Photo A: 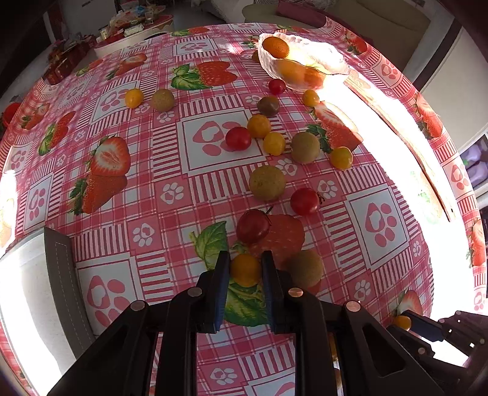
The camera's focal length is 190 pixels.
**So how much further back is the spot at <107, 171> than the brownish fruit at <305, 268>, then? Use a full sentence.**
Relative to the brownish fruit at <305, 268>, the spot at <107, 171> is further back by 3 centimetres.

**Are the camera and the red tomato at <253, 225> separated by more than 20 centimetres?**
no

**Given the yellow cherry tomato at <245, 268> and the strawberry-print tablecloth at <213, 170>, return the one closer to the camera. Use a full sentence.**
Out of the yellow cherry tomato at <245, 268> and the strawberry-print tablecloth at <213, 170>, closest to the camera is the yellow cherry tomato.

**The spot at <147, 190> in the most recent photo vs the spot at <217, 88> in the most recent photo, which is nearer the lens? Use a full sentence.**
Of the two, the spot at <147, 190> in the most recent photo and the spot at <217, 88> in the most recent photo, the one nearest the camera is the spot at <147, 190> in the most recent photo.

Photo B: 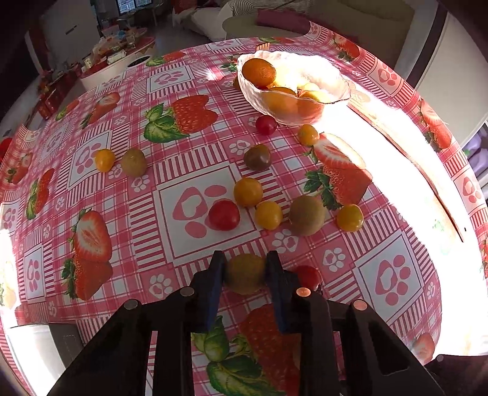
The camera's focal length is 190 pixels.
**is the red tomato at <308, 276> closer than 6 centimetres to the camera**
no

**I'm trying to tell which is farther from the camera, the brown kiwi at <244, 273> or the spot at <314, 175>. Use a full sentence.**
Checking the brown kiwi at <244, 273> against the spot at <314, 175>, the farther from the camera turns out to be the spot at <314, 175>.

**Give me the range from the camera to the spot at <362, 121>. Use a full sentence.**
In this image, the depth of the spot at <362, 121> is roughly 19 centimetres.

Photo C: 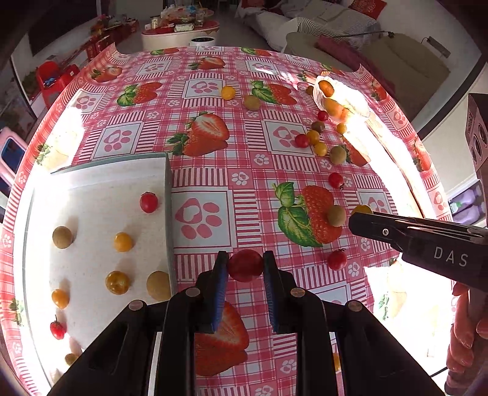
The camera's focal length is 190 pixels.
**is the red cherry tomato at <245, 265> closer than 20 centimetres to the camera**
yes

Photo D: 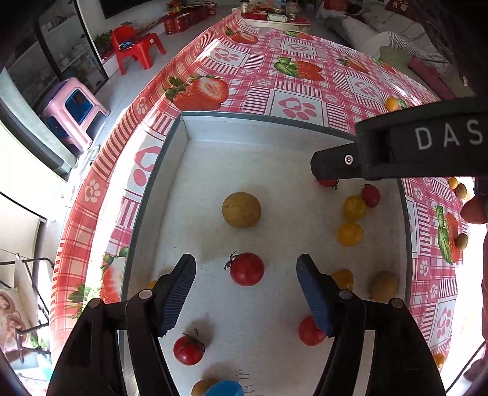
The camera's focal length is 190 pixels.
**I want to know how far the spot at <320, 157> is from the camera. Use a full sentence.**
From the viewpoint of this photo, the spot at <320, 157> is 11 centimetres away.

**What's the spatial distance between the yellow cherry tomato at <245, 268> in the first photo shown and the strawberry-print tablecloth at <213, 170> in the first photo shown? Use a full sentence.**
Going straight from the yellow cherry tomato at <245, 268> in the first photo shown to the strawberry-print tablecloth at <213, 170> in the first photo shown covers 8 centimetres.

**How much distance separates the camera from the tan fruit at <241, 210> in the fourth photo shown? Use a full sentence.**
The camera sees the tan fruit at <241, 210> in the fourth photo shown at a depth of 13 centimetres.

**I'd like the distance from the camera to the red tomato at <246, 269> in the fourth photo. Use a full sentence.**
Measured from the camera, the red tomato at <246, 269> in the fourth photo is 12 centimetres away.

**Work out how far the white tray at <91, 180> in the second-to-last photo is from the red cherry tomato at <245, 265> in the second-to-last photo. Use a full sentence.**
A straight line from the white tray at <91, 180> in the second-to-last photo to the red cherry tomato at <245, 265> in the second-to-last photo would be 21 centimetres long.

